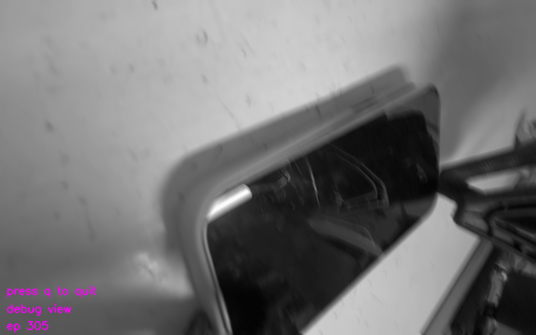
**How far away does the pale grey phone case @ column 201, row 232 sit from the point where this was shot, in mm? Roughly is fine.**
80 mm

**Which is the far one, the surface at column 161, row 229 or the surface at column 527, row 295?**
The surface at column 527, row 295

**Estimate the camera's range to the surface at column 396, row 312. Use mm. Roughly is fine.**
209 mm

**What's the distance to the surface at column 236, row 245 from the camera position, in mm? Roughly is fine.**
88 mm

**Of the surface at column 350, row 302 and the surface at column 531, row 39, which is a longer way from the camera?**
The surface at column 531, row 39

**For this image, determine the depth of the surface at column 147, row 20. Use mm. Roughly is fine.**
67 mm

